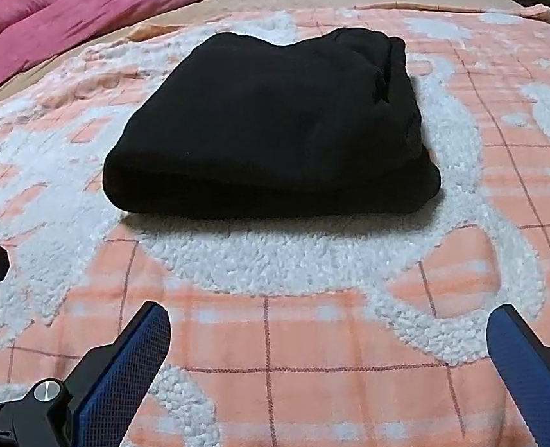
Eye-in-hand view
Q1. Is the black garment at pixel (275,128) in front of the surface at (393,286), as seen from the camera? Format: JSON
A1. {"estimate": false}

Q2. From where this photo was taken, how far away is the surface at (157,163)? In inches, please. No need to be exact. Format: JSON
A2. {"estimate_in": 8}

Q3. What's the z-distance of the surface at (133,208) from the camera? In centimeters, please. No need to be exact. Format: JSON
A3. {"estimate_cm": 24}

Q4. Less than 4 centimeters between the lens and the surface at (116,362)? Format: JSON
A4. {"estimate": false}

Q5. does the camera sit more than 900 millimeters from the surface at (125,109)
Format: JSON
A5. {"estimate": false}

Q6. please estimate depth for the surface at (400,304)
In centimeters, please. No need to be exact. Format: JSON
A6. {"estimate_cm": 18}

